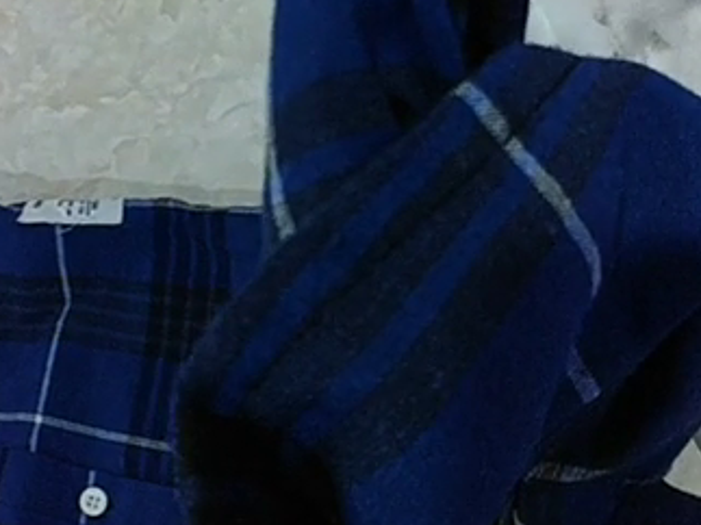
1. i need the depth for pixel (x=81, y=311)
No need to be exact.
13in
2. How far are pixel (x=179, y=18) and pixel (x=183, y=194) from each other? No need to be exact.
3in
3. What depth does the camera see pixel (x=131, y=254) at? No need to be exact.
13in
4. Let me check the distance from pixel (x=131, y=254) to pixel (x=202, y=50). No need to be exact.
4in
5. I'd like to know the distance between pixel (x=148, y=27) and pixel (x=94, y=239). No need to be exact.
4in
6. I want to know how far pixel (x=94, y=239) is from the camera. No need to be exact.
12in
